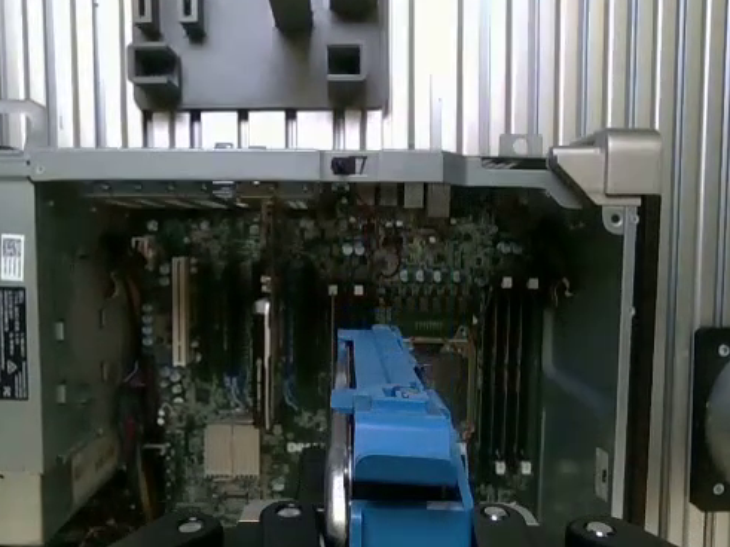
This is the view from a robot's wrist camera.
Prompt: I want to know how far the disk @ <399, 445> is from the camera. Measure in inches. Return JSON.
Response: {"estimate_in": 5}

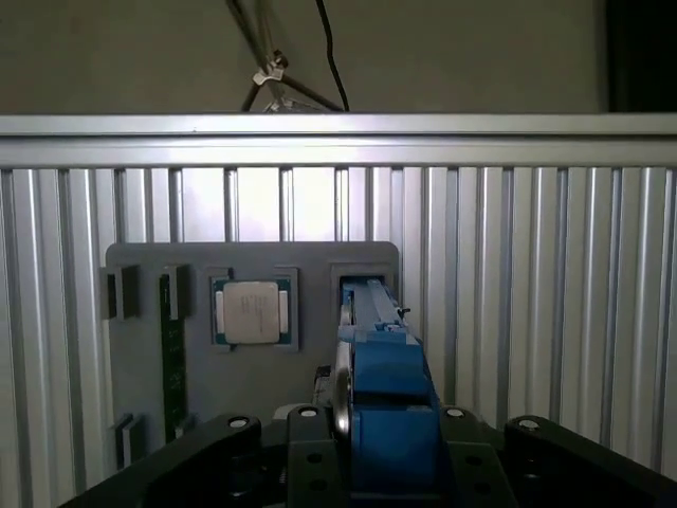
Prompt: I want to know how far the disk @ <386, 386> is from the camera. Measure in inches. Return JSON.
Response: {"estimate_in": 5}

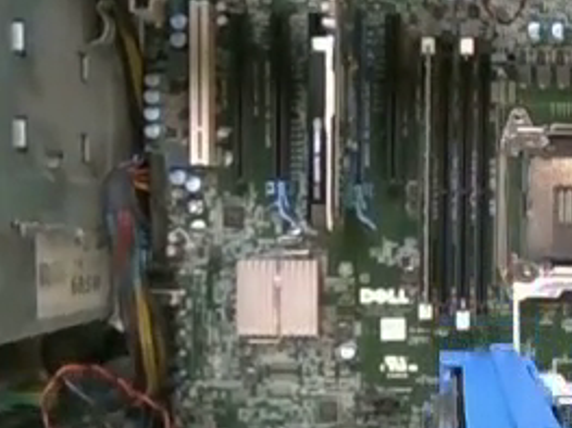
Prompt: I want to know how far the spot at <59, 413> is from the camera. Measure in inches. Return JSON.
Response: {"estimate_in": 16}

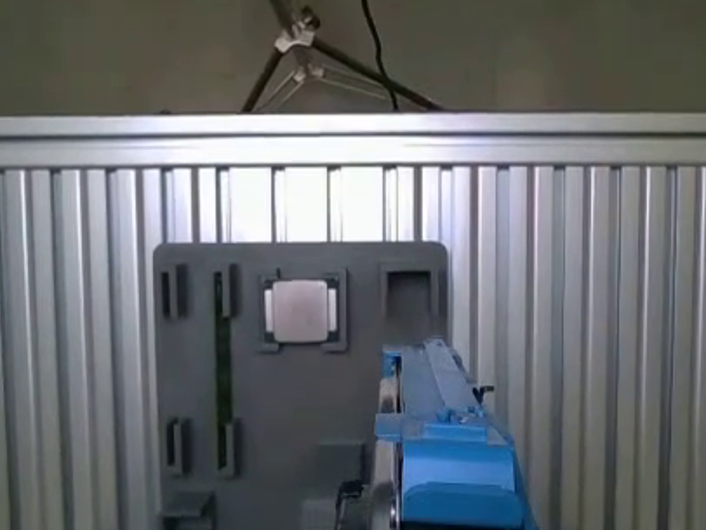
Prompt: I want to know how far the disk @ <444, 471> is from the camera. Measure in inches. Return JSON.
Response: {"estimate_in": 5}

